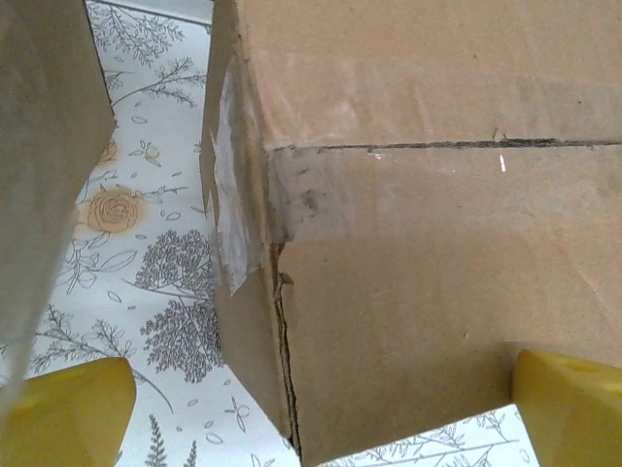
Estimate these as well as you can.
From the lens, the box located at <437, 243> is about 96 mm away.
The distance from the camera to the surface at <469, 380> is 93 mm.
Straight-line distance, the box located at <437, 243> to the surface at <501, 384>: 39 mm.
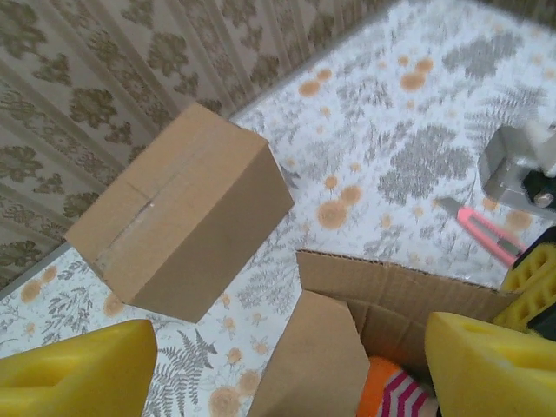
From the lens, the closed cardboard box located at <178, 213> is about 374 mm away.
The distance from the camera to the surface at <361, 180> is 521 mm.
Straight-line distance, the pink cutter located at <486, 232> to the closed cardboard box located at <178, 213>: 384 mm.
